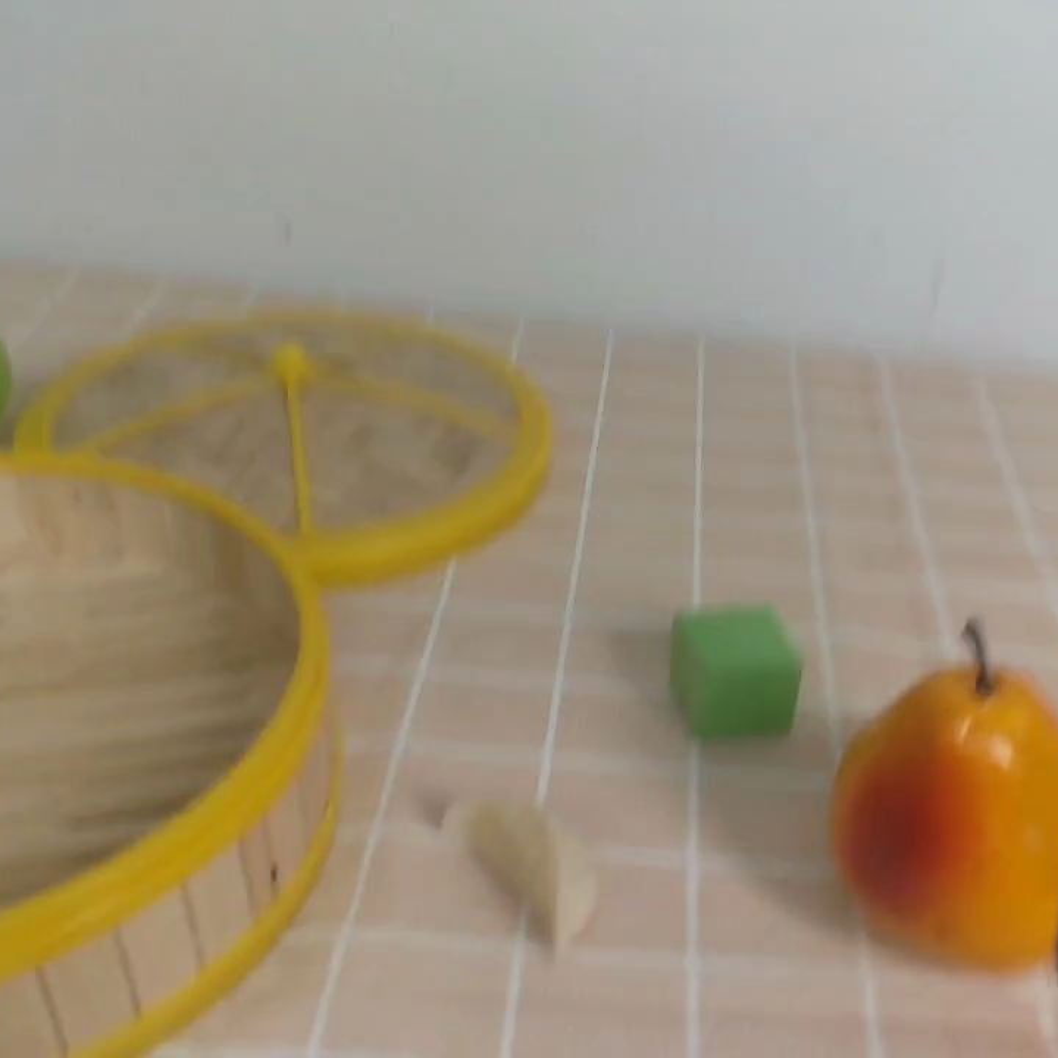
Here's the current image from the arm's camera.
1 inch wide hole, the green cube at column 733, row 648 pass or not
Answer:
Nope
What's the camera depth reading for the green cube at column 733, row 648?
Answer:
16.9 inches
